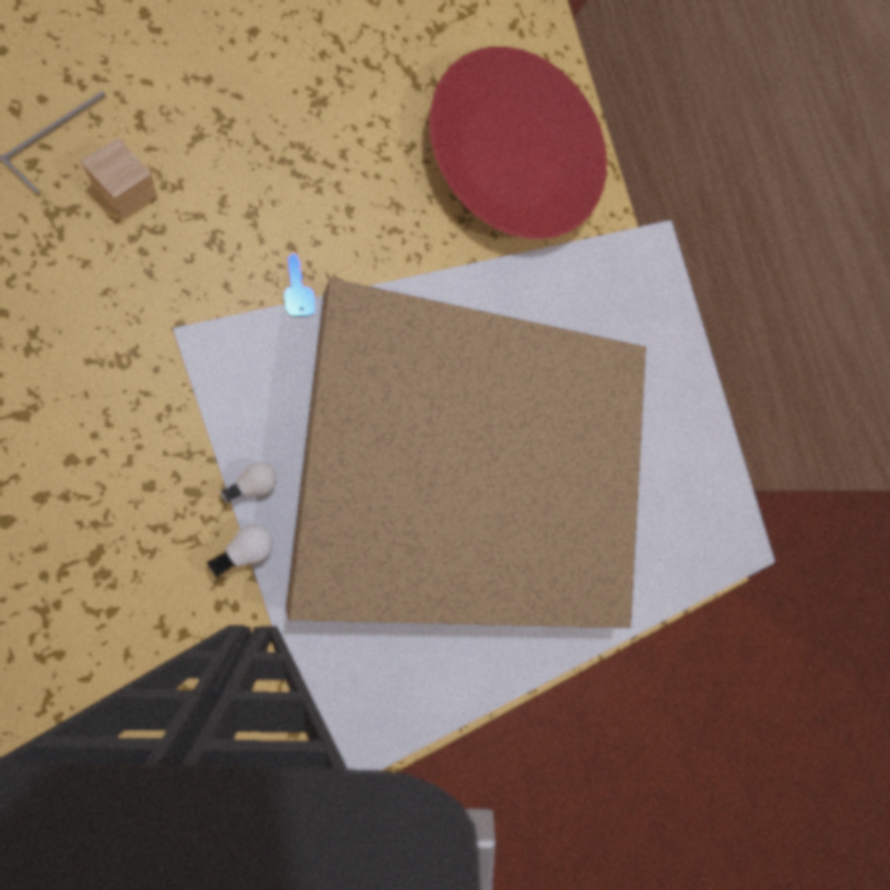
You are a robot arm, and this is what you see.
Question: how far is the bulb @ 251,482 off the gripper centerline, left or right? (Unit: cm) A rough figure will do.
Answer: Left: 8cm

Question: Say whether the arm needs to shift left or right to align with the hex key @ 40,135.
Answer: Left

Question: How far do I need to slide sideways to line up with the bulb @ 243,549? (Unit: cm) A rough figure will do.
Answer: Left: 8cm

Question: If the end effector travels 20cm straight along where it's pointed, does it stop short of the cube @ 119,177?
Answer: Yep

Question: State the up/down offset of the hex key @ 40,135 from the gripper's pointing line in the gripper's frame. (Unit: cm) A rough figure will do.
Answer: Up: 16cm

